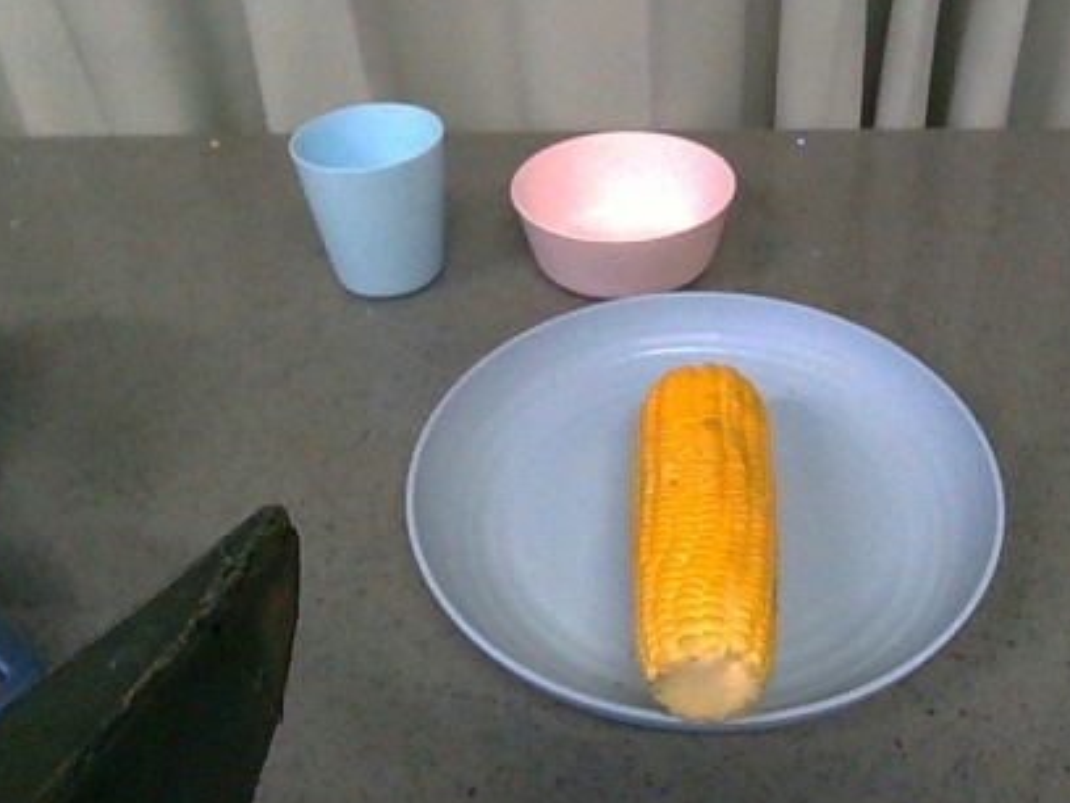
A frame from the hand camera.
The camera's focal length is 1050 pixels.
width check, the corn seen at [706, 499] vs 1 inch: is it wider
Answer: Yes
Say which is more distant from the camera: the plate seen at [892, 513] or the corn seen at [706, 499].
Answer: The plate
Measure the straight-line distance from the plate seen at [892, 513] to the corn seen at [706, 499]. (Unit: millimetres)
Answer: 101 millimetres
